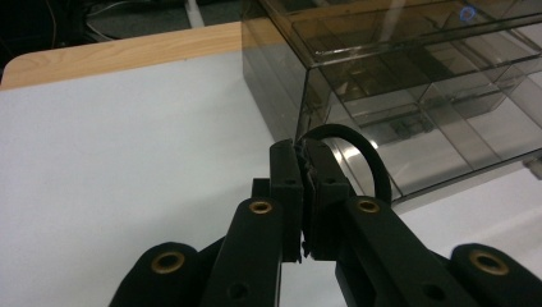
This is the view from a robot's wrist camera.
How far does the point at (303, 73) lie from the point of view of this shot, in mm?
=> 156
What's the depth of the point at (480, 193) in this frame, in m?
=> 0.23
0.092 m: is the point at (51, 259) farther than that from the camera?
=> Yes
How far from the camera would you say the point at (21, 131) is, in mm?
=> 246
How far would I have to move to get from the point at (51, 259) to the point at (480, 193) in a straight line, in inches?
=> 13
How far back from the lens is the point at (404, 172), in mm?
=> 241
